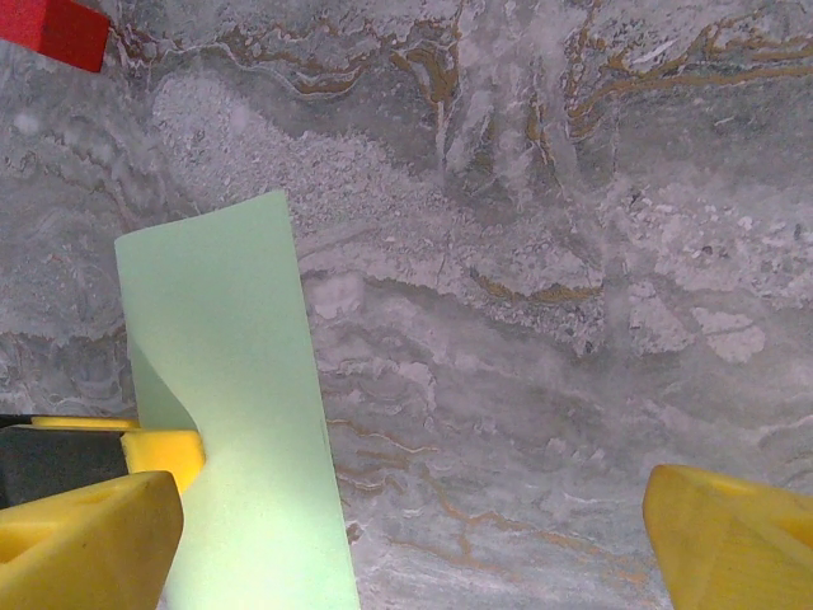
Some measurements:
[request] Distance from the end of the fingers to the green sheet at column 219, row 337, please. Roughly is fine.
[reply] Close to 15 cm.
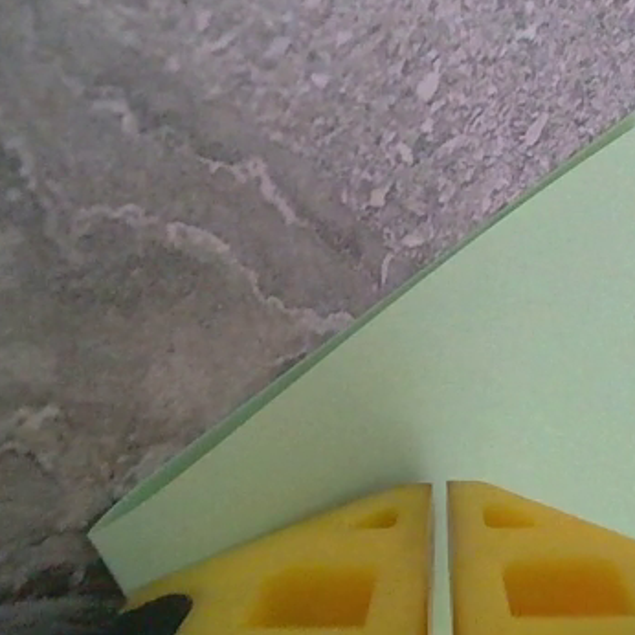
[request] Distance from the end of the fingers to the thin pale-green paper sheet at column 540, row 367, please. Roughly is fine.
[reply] Close to 3 cm.
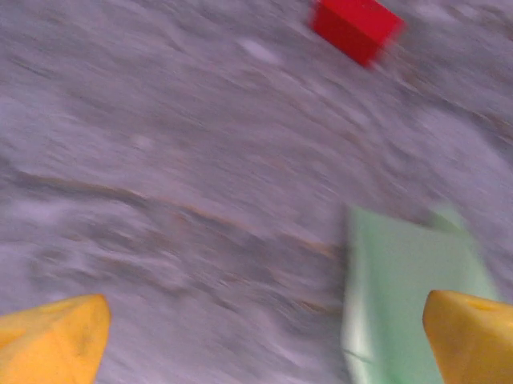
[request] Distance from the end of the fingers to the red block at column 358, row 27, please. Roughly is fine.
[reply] Close to 21 cm.
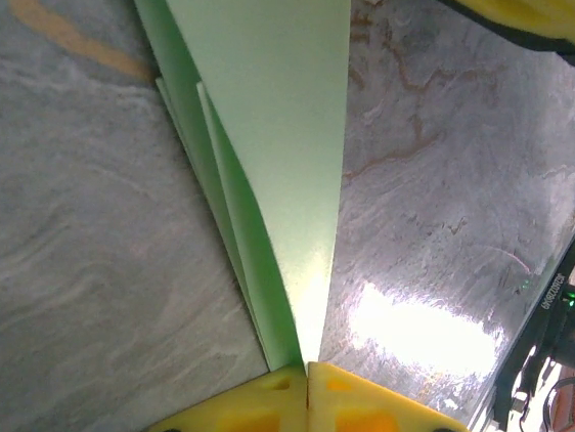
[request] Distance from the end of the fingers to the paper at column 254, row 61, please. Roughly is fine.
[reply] Close to 7 cm.
